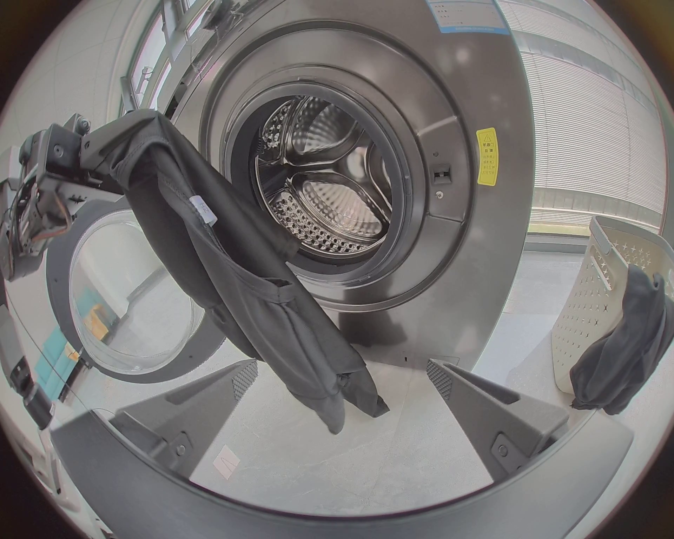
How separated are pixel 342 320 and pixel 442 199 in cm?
30.8

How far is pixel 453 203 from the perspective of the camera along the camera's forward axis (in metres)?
0.168

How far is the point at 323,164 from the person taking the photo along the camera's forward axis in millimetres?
481

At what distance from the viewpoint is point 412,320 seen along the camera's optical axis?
30.2cm

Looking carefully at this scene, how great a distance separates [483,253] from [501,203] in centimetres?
6.4

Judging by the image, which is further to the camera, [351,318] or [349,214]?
[349,214]

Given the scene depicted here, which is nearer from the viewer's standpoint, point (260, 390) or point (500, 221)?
point (500, 221)

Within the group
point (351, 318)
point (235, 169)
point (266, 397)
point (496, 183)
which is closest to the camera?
point (496, 183)

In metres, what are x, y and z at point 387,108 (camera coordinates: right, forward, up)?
(0.049, 0.141, 0.159)

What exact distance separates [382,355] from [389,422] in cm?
16.7

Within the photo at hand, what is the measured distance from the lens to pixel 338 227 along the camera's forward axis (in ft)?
1.931

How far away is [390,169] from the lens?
178 millimetres

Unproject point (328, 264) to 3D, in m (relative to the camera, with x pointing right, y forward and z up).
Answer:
(-0.020, 0.374, 0.009)

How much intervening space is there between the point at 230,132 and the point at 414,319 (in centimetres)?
43.1

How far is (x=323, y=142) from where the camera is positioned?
0.444 m

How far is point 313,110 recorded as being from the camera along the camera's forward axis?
399 millimetres

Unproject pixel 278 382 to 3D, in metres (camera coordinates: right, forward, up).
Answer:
(-0.187, 0.509, -0.361)

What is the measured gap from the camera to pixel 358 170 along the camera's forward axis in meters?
0.449

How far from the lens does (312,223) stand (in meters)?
0.597

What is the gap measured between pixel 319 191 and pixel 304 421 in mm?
665

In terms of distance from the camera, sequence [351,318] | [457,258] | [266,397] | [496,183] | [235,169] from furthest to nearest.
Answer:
[266,397] > [351,318] > [235,169] > [457,258] > [496,183]

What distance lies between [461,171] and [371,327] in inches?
12.34

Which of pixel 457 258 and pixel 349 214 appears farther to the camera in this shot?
pixel 349 214
